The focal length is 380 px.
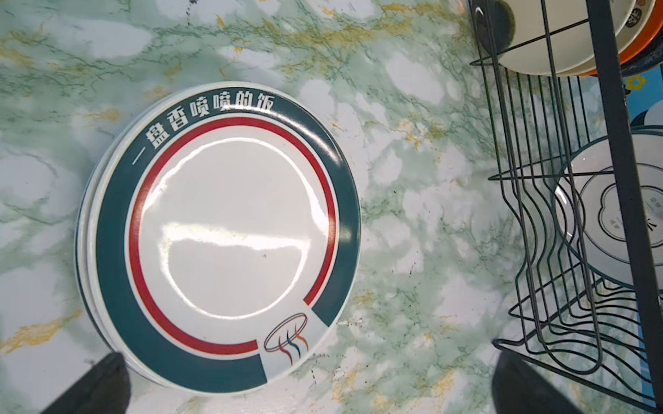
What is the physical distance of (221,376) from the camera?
0.238m

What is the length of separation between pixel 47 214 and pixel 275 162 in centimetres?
14.1

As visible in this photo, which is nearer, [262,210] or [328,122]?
[262,210]

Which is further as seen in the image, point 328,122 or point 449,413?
point 449,413

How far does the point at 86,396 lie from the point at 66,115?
184 millimetres

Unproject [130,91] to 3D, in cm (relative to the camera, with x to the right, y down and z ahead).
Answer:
(-12.8, -7.0, 22.5)

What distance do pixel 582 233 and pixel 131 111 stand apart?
0.535 metres

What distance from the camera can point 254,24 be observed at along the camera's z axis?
0.276 metres

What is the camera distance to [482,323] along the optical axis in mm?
445

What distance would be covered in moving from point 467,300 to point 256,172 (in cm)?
28.2

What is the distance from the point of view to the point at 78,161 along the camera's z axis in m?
0.209

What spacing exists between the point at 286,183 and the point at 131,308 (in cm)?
12.5

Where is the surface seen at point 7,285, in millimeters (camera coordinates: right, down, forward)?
(-171, 38, 192)

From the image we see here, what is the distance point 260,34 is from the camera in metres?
0.280

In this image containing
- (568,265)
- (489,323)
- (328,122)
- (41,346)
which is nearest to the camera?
(41,346)

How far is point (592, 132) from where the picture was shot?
25.32 inches

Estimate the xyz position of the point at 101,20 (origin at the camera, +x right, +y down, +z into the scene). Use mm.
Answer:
(-143, -109, 214)

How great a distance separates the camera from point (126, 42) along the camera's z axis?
8.76 inches

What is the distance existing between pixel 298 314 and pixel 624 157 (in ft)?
0.882

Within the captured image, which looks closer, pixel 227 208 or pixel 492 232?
pixel 227 208

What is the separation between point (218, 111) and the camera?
0.236 metres

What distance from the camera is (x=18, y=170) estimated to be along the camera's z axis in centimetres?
19.3

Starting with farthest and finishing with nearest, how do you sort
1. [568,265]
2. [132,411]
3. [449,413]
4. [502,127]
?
[568,265], [502,127], [449,413], [132,411]
